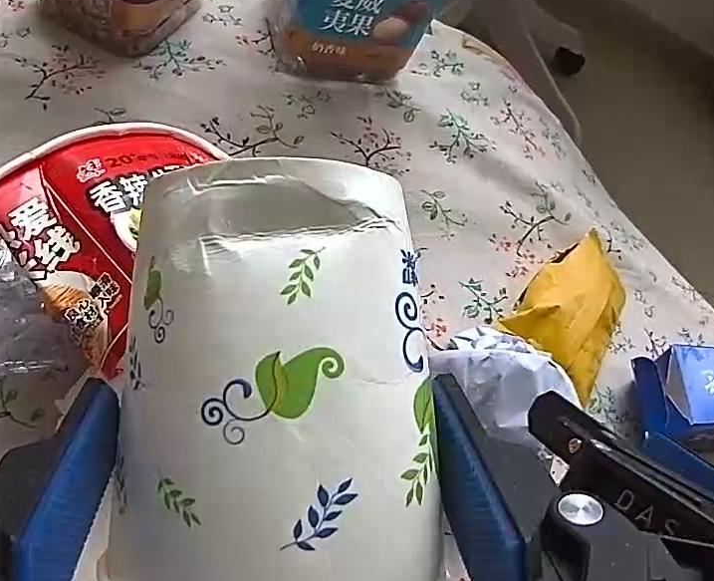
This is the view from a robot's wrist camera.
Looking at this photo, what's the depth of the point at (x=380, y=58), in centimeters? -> I'd say 40 cm.
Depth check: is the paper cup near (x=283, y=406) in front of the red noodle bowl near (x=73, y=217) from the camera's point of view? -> Yes
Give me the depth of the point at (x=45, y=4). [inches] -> The camera is 13 in from the point at (x=45, y=4).
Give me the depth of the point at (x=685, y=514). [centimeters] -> 14 cm, roughly.
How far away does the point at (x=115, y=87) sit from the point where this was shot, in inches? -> Its depth is about 13 in.
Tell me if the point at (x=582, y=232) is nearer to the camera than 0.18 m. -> No
